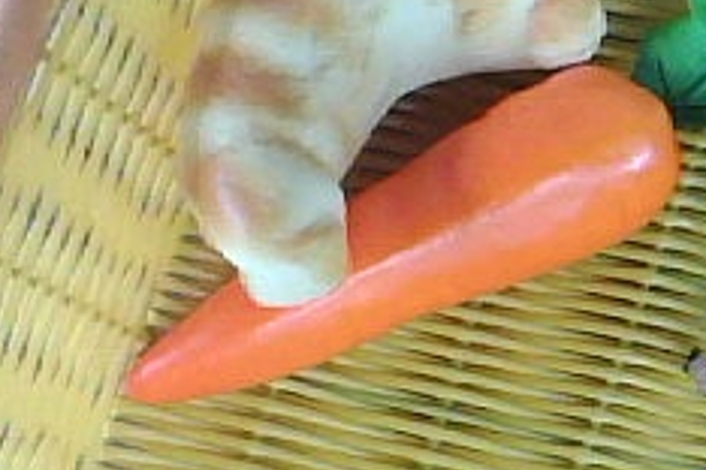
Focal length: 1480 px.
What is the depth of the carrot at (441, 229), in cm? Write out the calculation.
Physical span ≈ 14.1 cm
Edges: (128, 386), (667, 116)
Span in the image = sqrt((667 - 128)^2 + (386 - 116)^2) = 603 px
Depth = focal length * physical span / span in the image = 1480 * 14.1 / 603 = 34.6 cm
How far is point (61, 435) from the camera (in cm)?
34.3
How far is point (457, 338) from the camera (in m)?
0.36
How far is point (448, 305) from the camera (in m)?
0.35
